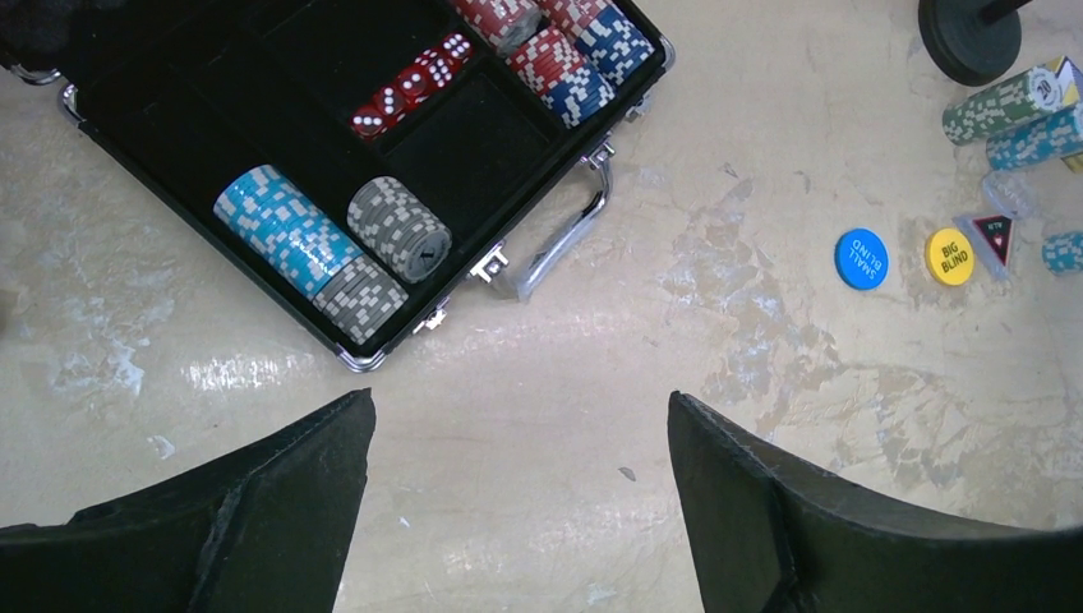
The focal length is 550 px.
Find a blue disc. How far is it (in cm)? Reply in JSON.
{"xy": [862, 262], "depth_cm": 44.1}
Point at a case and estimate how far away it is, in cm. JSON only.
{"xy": [216, 88], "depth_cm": 30.7}
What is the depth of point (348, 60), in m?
0.335
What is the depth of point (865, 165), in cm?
45.9
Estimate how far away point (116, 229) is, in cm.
29.8
